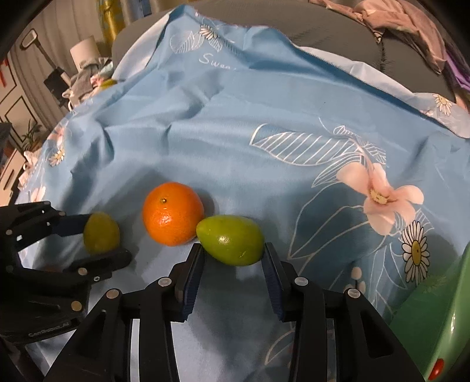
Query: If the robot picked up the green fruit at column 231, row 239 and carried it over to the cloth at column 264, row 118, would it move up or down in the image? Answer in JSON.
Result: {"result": "up"}
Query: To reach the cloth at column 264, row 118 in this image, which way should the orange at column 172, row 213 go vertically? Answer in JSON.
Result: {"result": "up"}
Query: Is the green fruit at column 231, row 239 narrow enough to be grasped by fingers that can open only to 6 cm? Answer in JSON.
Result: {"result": true}
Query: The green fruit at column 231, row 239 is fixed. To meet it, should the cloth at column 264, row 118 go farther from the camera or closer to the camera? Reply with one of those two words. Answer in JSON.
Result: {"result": "closer"}
